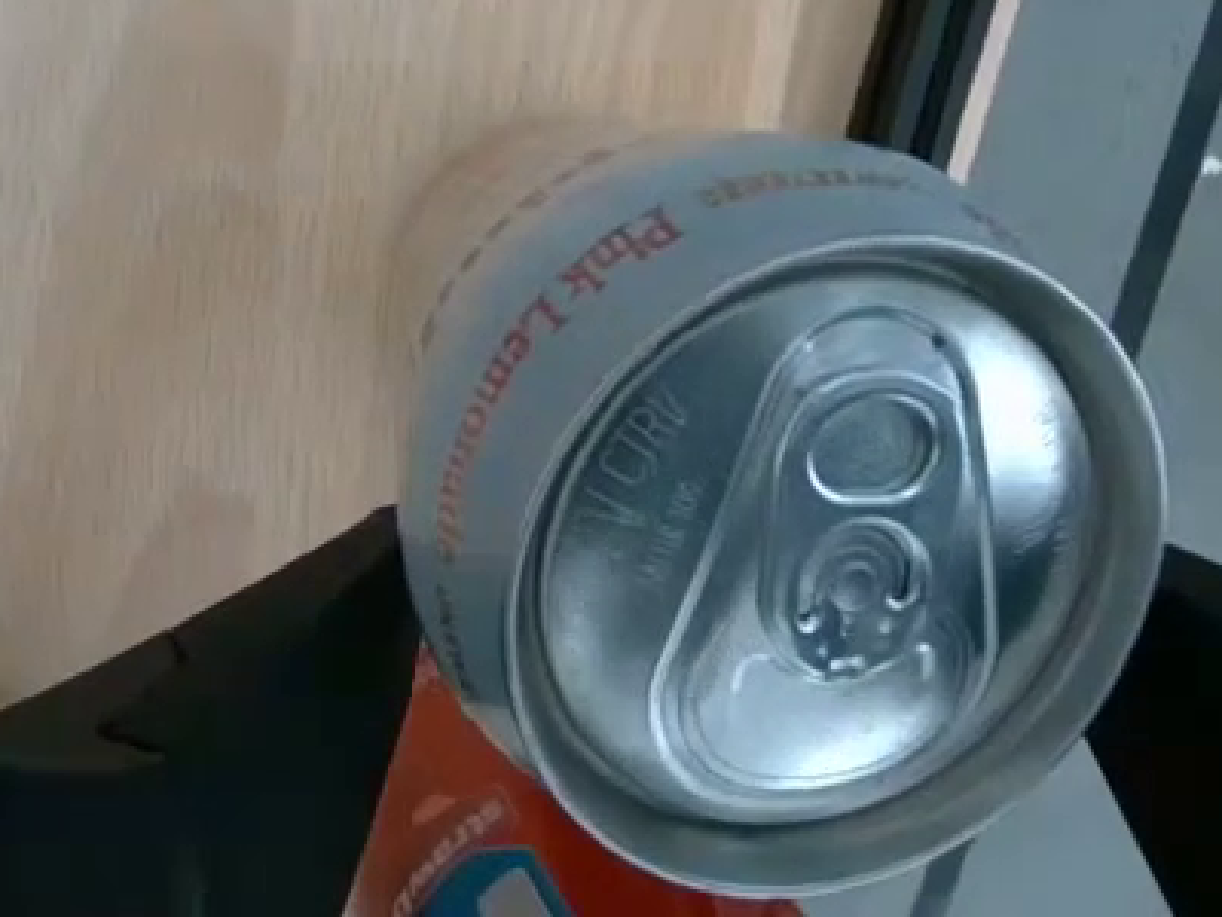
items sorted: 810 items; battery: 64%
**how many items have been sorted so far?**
810 items have been sorted so far.

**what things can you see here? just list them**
a drink can, a red package, a wooden surface, black gripper fingers

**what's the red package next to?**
the drink can

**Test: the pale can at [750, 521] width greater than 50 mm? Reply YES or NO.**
YES

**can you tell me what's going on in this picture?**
a pale pink lemonade can is seen from above between black gripper fingers, with a red package near it and a light wooden surface behind.

